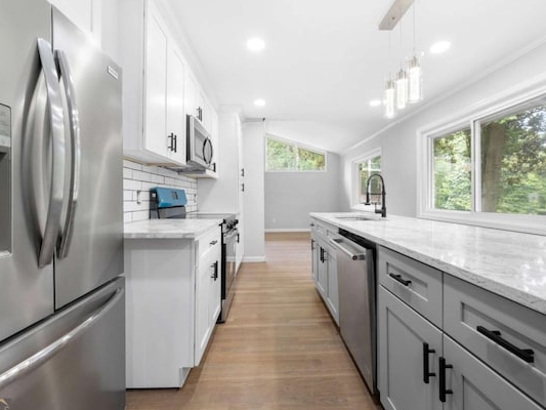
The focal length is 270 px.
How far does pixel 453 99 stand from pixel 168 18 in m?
3.07

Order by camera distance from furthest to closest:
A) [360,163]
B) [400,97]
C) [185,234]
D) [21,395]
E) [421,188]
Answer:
[360,163], [421,188], [400,97], [185,234], [21,395]

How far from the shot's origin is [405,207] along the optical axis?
4.17 meters

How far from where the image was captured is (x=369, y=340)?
4.52ft

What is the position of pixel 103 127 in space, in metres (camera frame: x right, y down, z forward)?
(-0.66, -0.30, 1.03)

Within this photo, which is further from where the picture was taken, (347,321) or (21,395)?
(347,321)

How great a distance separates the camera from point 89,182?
944 millimetres

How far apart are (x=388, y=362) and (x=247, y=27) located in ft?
7.81

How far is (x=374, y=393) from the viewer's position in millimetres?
1390

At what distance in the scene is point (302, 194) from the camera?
8423 mm

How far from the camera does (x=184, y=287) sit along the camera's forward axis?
1.48 metres

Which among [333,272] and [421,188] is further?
[421,188]

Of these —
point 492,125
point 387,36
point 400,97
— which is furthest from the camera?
point 492,125

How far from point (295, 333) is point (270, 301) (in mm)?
676

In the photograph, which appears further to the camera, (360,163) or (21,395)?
(360,163)

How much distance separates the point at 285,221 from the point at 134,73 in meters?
7.04

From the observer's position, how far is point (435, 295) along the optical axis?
88 cm

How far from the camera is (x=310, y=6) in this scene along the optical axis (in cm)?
181

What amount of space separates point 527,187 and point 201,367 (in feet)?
9.94

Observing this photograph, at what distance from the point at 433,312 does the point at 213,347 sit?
157 cm

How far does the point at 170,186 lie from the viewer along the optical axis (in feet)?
8.93

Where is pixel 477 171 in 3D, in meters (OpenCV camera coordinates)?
(2.24, -0.37, 2.89)

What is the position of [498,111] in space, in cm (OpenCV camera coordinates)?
(218, -91, 254)
